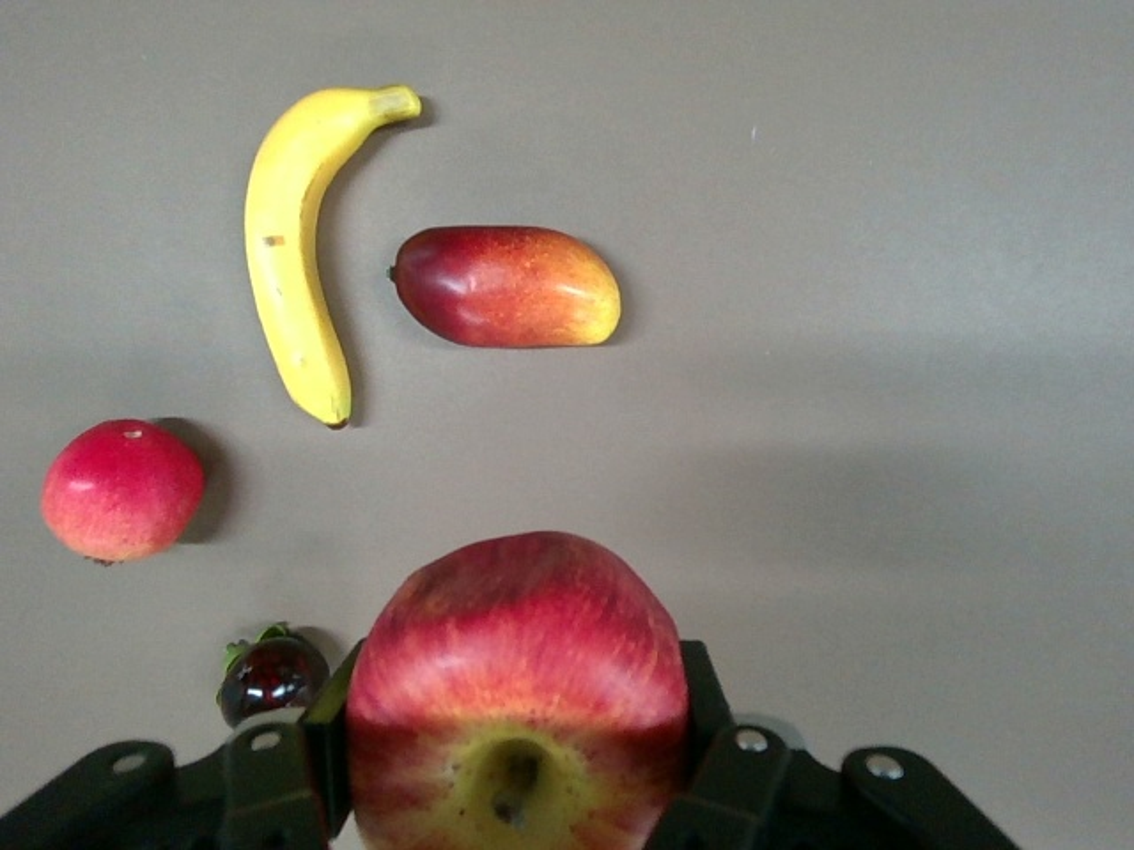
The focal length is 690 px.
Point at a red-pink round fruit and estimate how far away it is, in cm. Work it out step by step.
Position in the image: (123, 491)
Opposite edges: (89, 556), (155, 425)
Size in pixels = sqrt((155 - 89)^2 + (556 - 425)^2) = 147 px
True size: about 7.8 cm
Distance from the camera = focal length * true size / size in pixels = 690 * 7.8 / 147 = 36.6 cm
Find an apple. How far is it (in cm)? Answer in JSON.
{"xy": [516, 680], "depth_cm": 11.8}
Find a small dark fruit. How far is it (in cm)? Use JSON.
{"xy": [271, 677], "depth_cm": 39.9}
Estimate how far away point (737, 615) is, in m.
0.421
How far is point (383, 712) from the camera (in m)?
0.121
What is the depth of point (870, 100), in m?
0.373
